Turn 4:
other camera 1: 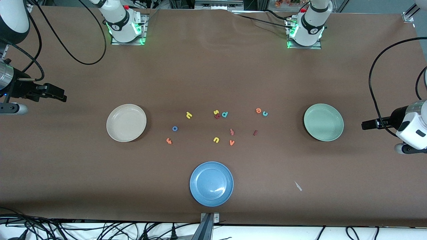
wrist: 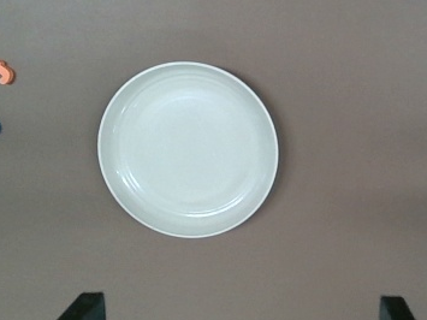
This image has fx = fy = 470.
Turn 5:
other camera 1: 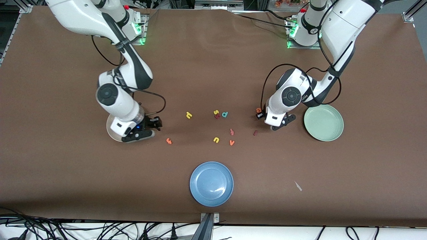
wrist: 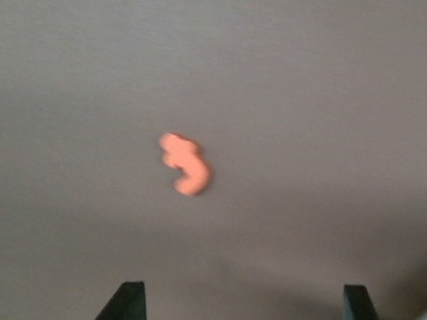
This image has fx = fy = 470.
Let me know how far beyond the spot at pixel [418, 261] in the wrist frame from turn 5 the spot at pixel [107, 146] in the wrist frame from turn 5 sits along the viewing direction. ~34 millimeters
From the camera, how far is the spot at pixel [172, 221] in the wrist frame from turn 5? ~251 millimeters
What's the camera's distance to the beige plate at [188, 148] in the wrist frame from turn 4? ~540 millimeters
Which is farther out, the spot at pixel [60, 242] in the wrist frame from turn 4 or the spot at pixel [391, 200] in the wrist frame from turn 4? The spot at pixel [60, 242] in the wrist frame from turn 4
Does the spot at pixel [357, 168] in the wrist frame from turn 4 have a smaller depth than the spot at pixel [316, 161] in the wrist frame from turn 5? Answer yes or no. No
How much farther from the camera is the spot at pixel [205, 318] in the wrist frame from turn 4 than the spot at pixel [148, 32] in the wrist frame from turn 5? 353 millimeters
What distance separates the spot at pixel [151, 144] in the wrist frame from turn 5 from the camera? ~250 millimeters
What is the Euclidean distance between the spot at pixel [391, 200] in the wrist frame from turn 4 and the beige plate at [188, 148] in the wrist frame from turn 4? ~241 millimeters
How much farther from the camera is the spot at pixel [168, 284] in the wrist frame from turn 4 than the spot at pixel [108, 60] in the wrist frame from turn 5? 343 millimeters
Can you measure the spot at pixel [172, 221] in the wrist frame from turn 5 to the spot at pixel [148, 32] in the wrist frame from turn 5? ~100 millimeters
